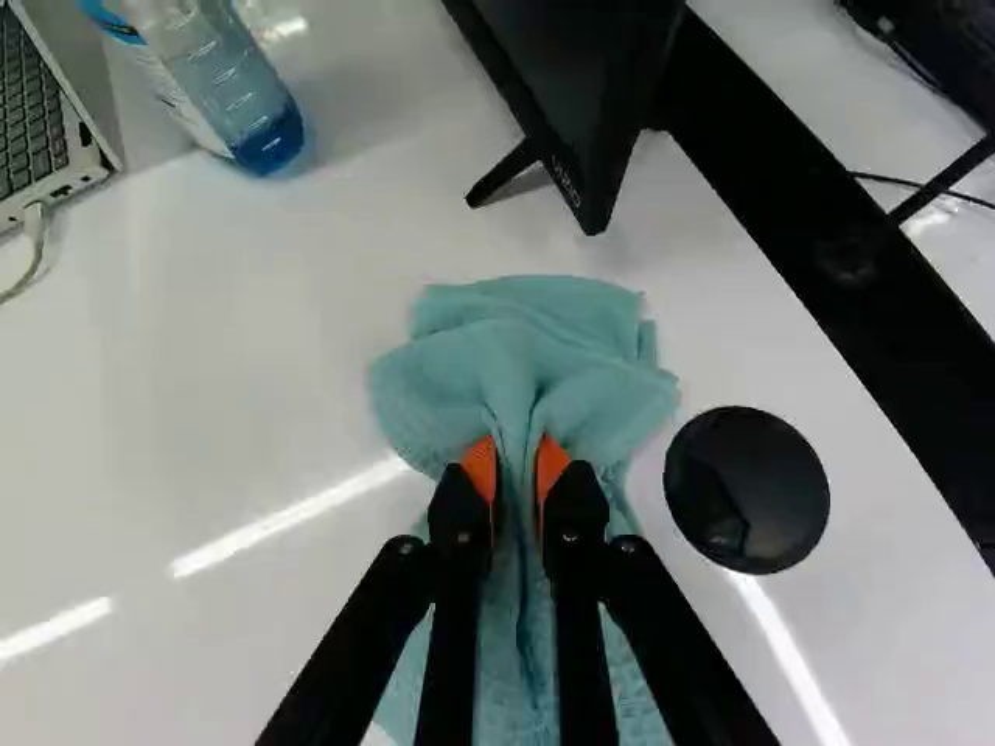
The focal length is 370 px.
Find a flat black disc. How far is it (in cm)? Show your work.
Pixel: (745, 490)
Edge pixels: (692, 544), (802, 434)
Size in the image = sqrt((802 - 692)**2 + (544 - 434)**2) = 156 px
Real size ~ 8.9 cm
Depth = focal length * real size / size in the image = 370 * 8.9 / 156 = 21.1 cm
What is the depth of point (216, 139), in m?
0.230
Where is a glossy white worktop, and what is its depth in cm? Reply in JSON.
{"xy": [232, 375], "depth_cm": 22.8}
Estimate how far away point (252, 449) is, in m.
0.216
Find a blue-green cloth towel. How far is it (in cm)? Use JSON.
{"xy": [520, 334], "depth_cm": 18.7}
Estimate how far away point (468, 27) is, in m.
0.227
